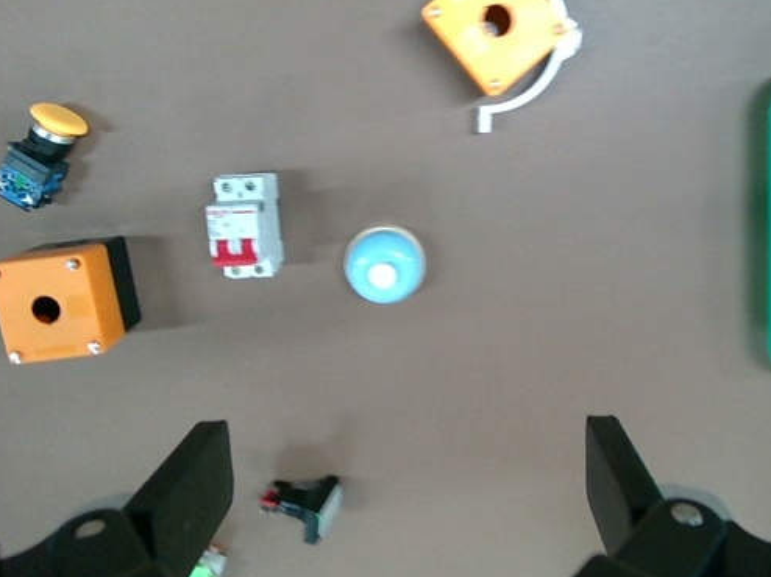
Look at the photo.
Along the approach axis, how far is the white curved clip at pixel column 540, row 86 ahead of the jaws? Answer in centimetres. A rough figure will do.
32 cm
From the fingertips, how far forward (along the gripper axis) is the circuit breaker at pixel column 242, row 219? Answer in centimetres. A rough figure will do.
27 cm
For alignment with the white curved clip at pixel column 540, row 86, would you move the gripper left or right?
right
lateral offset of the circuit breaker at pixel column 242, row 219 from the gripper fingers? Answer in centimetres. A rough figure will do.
left by 13 cm
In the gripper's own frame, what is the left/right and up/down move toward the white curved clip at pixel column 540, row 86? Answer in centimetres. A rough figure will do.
right by 9 cm, up by 12 cm
